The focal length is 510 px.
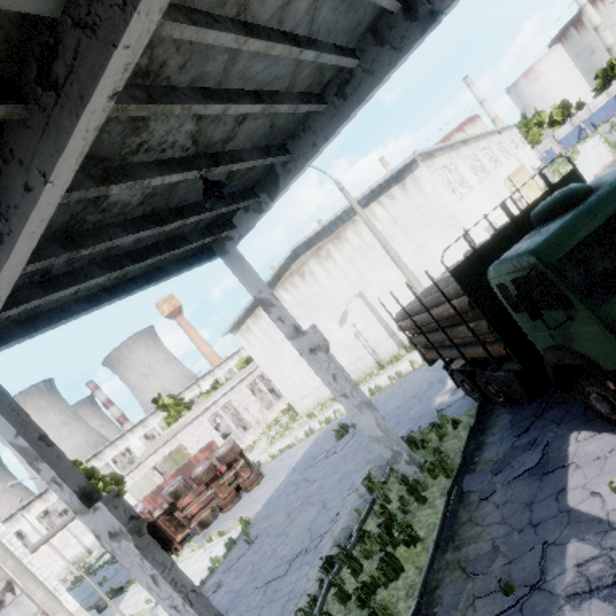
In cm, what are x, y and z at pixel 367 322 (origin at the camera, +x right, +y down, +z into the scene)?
(362, 105, 3084)

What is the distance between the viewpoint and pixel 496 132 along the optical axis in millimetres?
53751

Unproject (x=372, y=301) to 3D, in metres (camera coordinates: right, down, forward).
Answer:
(3.82, -0.18, 30.28)

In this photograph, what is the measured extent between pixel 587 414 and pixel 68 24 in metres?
10.1

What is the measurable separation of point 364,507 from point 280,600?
3.32 meters

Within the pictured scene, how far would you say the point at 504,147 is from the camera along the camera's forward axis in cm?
5320

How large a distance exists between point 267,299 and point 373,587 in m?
7.22

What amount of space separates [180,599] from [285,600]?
5.87m

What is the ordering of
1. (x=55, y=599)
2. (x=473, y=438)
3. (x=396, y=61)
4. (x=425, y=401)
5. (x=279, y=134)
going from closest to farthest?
(x=396, y=61)
(x=279, y=134)
(x=473, y=438)
(x=55, y=599)
(x=425, y=401)

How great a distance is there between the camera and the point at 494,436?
12.0m

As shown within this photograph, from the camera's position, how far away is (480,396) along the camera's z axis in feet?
46.2

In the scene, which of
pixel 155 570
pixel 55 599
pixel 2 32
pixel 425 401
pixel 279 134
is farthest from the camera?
pixel 425 401

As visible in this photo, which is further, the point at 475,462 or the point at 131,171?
the point at 475,462

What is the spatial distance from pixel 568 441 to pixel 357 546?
4.96 m

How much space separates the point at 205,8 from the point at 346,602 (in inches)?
400

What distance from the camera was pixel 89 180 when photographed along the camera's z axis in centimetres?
702

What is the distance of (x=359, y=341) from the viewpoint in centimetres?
3147

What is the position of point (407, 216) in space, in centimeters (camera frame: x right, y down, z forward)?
(532, -460, 2792)

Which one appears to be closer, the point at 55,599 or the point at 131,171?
the point at 131,171

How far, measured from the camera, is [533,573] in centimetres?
688

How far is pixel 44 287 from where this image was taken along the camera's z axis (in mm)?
8329

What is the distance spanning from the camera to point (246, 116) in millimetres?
9479

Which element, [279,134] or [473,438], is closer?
[279,134]
